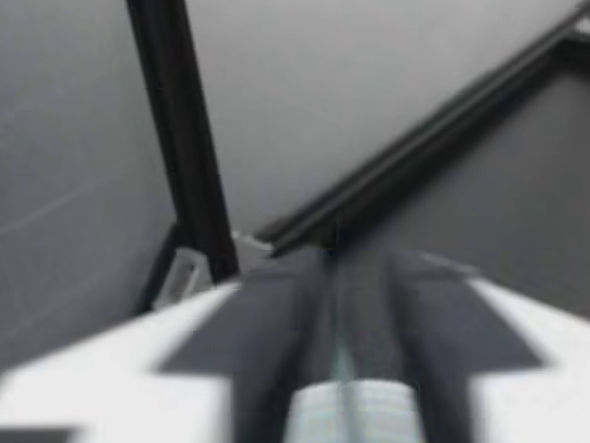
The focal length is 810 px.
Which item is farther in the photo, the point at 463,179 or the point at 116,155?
the point at 463,179

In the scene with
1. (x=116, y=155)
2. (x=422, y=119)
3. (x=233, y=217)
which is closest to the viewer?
(x=116, y=155)

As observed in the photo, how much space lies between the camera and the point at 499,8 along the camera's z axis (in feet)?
2.016

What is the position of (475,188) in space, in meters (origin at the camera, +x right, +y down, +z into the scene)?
(0.118, -0.022, 0.519)

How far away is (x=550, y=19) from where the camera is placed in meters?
0.689

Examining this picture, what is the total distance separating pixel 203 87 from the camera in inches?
14.76

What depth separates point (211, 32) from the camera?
1.327 ft

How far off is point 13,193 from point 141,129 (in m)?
0.069

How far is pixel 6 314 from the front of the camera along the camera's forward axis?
37.2 centimetres

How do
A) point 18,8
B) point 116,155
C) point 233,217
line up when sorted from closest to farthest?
point 18,8
point 116,155
point 233,217

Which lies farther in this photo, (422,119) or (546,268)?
(422,119)

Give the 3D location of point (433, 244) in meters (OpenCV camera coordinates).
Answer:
(0.082, 0.014, 0.474)

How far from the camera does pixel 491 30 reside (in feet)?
2.014

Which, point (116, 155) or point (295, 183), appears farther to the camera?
point (295, 183)

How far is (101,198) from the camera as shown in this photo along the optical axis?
39.0 centimetres

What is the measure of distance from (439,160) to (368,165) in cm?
5.7

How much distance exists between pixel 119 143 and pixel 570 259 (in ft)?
0.823

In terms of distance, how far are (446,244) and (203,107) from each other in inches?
6.87

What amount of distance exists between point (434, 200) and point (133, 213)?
0.200 meters

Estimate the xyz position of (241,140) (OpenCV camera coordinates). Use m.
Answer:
(-0.029, -0.044, 0.444)

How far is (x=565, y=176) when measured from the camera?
0.517m

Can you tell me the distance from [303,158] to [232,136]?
63 mm

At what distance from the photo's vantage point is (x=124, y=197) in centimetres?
40.0
